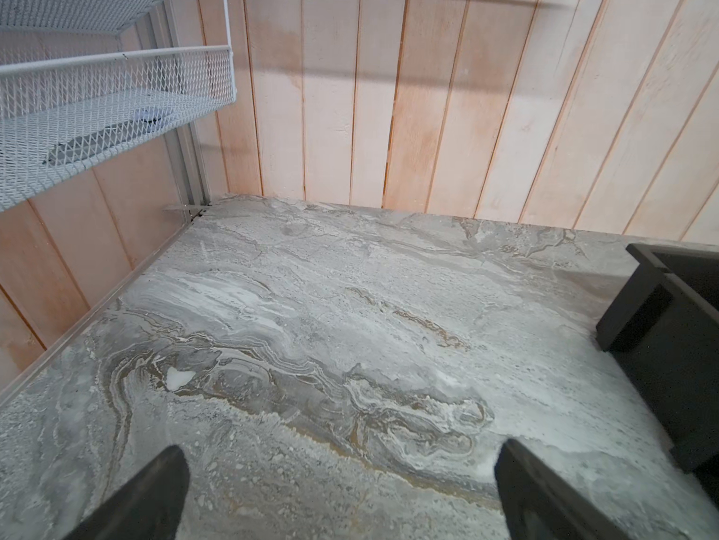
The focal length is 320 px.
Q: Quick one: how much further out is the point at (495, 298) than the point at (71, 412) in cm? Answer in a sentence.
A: In this image, the point at (495, 298) is behind the point at (71, 412) by roughly 12.6cm.
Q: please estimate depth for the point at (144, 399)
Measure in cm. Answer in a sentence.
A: The point at (144, 399) is at a depth of 20.9cm.
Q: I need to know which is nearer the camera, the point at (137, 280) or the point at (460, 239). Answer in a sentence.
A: In the depth comparison of the point at (137, 280) and the point at (460, 239), the closer one is the point at (137, 280).
